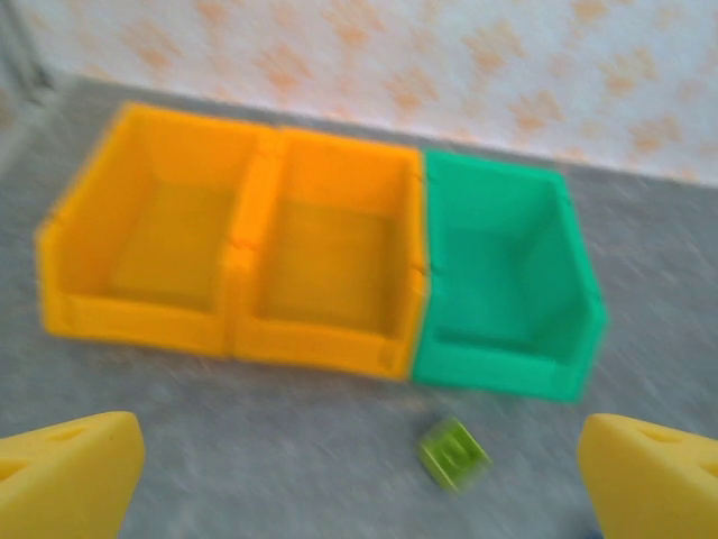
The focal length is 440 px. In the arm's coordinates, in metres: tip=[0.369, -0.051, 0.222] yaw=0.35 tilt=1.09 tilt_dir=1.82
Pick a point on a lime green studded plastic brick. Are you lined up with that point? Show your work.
Lime green studded plastic brick: at (450, 451)
Spot straight below the gripper: (303, 536)
Error right in the picture ≈ 0.093 m
Error up in the picture ≈ 0.048 m
Picture right, in the arm's axes = (cos(yaw), sin(yaw)) = (cos(0.35), sin(0.35)) = (0.939, 0.343)
Picture up, in the arm's axes = (-sin(yaw), cos(yaw)) = (-0.343, 0.939)
Move = error right × picture right + error up × picture up = 0.093 × (0.939, 0.343) + 0.048 × (-0.343, 0.939) = (0.071, 0.077) m
New position = tip + move = (0.369, -0.051) + (0.071, 0.077) = (0.440, 0.026) m
Length of the move = √(0.071² + 0.077²) = 0.105 m
Lined up (within 0.02 m)? 0.105 ≥ 0.02, so no
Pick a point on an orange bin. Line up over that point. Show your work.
Orange bin: at (330, 263)
Spot straight below the gripper: (303, 536)
Error right in the picture ≈ 0.010 m
Error up in the picture ≈ 0.202 m
Picture right, in the arm's axes = (cos(yaw), sin(yaw)) = (cos(0.35), sin(0.35)) = (0.939, 0.343)
Picture up, in the arm's axes = (-sin(yaw), cos(yaw)) = (-0.343, 0.939)
Move = error right × picture right + error up × picture up = 0.010 × (0.939, 0.343) + 0.202 × (-0.343, 0.939) = (-0.060, 0.193) m
New position = tip + move = (0.369, -0.051) + (-0.060, 0.193) = (0.309, 0.142) m
Length of the move = √((-0.060)² + 0.193²) = 0.202 m
Lined up already (within 0.02 m)? 0.202 ≥ 0.02, so no
